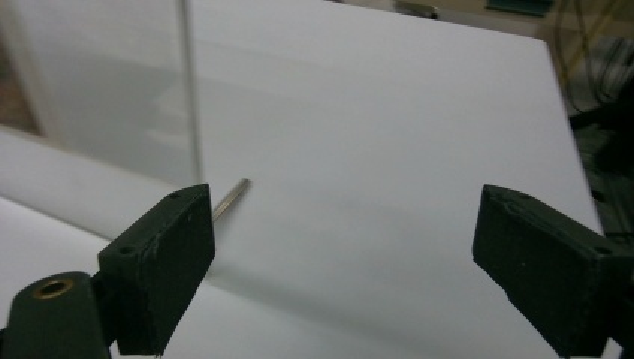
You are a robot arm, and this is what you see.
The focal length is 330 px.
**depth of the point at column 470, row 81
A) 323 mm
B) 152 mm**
A

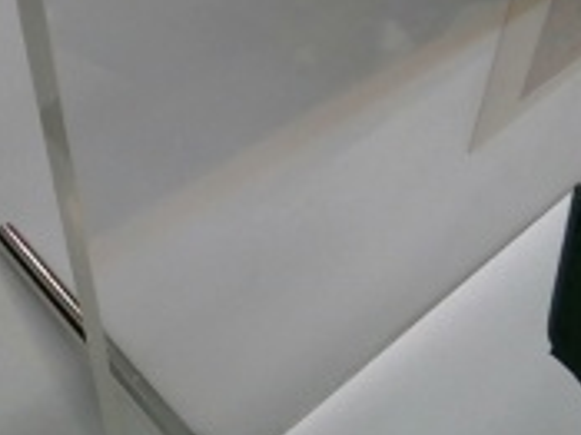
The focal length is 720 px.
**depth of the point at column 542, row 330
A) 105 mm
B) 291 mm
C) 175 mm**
C

